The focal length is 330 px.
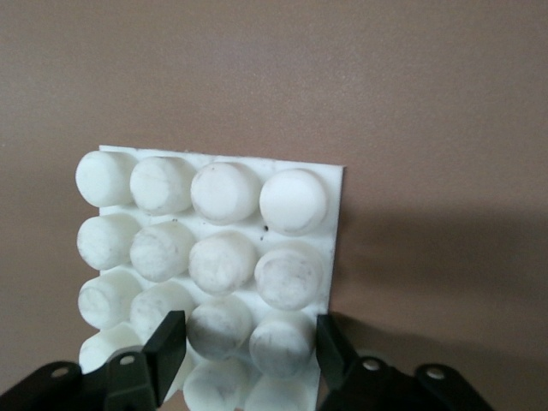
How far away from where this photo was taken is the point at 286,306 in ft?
0.45

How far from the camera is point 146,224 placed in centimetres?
16.8

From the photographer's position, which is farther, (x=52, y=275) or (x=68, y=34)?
(x=52, y=275)

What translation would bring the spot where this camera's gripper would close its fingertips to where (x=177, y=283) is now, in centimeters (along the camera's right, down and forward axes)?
(-3.9, -2.1, 0.4)

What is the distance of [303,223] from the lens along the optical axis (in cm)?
13.0

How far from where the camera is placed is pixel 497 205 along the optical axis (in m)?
0.13

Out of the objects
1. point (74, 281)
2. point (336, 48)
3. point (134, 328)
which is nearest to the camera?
point (336, 48)

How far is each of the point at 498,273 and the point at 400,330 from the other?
0.05m

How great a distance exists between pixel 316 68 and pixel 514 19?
73 millimetres

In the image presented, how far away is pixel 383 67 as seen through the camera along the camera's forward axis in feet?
0.44

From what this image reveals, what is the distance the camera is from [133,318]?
15.8 centimetres

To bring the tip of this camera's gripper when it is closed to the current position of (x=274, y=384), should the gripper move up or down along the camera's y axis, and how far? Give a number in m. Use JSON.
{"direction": "down", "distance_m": 0.021}

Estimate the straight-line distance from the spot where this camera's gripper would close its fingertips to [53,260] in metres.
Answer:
0.13

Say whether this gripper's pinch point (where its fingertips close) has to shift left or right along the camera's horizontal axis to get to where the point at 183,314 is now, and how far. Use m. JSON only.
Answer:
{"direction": "left", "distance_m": 0.032}

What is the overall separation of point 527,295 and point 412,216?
2.08 inches

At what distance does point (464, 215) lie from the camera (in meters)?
0.13

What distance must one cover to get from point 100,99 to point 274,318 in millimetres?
145

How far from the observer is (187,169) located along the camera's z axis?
0.502 feet

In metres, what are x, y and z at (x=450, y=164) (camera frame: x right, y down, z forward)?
(0.070, -0.017, 0.131)

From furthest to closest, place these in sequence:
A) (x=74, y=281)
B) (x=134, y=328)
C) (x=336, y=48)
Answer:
(x=74, y=281)
(x=134, y=328)
(x=336, y=48)

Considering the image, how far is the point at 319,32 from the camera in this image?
140 millimetres

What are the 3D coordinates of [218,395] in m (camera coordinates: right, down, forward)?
(-0.026, 0.085, 0.148)

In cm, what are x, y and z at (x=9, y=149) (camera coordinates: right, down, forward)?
(-16.3, -3.5, 20.1)

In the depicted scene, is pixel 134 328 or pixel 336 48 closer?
pixel 336 48

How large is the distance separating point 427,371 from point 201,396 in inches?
3.89

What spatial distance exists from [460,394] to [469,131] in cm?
9.3
